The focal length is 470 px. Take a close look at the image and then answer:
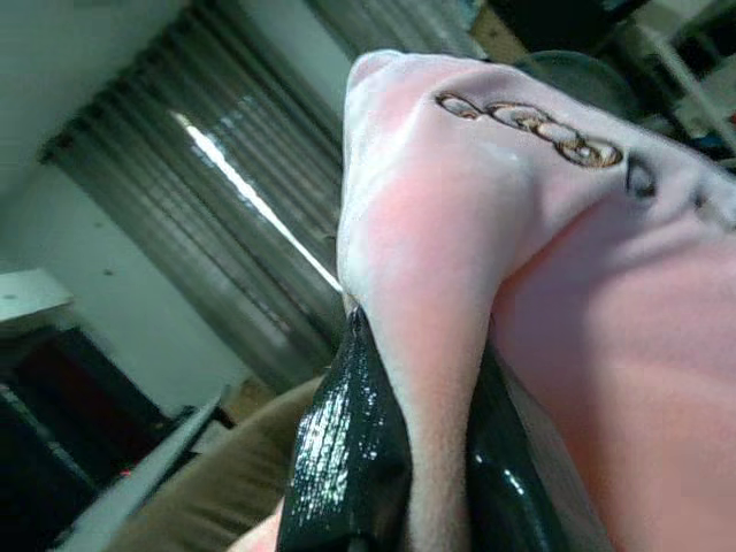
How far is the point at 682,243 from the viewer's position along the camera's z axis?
0.11m

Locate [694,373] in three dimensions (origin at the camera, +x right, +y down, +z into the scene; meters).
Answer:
(0.065, 0.020, 0.093)

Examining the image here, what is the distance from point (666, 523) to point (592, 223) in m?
0.06

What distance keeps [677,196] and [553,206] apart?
3.7cm

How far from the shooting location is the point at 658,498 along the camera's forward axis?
0.08m

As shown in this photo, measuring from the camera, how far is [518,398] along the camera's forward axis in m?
0.06

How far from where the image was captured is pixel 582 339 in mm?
98

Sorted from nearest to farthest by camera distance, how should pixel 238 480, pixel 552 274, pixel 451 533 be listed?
pixel 451 533, pixel 552 274, pixel 238 480

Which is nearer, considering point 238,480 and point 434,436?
point 434,436

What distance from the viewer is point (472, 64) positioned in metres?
0.13

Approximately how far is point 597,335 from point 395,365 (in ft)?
0.18

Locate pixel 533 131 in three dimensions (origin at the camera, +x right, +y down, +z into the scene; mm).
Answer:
(41, -36, 118)

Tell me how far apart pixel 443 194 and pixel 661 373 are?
58mm

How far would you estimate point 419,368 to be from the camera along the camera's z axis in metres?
0.06

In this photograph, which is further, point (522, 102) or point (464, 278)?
point (522, 102)

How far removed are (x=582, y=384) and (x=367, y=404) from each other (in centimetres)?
5.4

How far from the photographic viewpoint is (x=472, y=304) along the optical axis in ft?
0.22

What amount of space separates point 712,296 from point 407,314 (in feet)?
0.28

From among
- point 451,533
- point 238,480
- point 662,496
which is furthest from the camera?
point 238,480

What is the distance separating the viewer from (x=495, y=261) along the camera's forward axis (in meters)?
0.08

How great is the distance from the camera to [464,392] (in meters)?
0.06

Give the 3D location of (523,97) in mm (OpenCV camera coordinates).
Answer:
(42, -48, 127)

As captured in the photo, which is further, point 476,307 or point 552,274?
point 552,274
